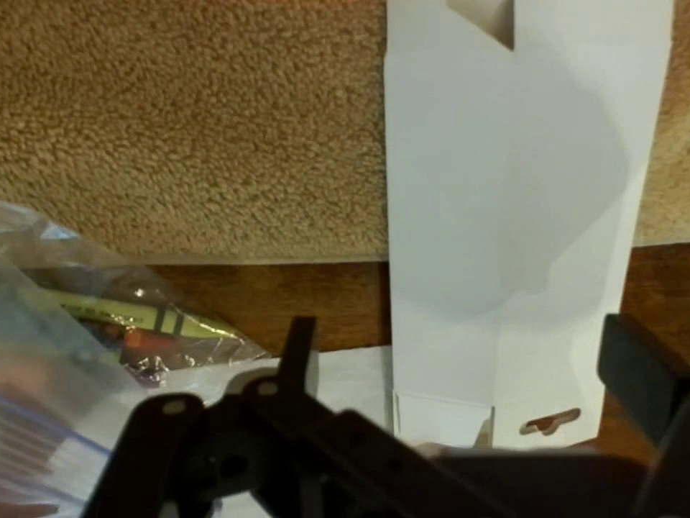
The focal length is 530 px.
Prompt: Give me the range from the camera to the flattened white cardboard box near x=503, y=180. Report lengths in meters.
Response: 0.197 meters.

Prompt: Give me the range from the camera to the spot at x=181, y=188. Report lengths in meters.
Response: 0.173 meters.

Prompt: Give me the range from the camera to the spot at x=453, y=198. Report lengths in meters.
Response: 0.196 meters.

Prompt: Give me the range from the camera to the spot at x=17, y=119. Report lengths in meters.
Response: 0.158 meters.

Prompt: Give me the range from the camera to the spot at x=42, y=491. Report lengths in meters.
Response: 0.200 meters.

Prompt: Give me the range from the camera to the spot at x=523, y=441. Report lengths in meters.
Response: 0.245 meters.

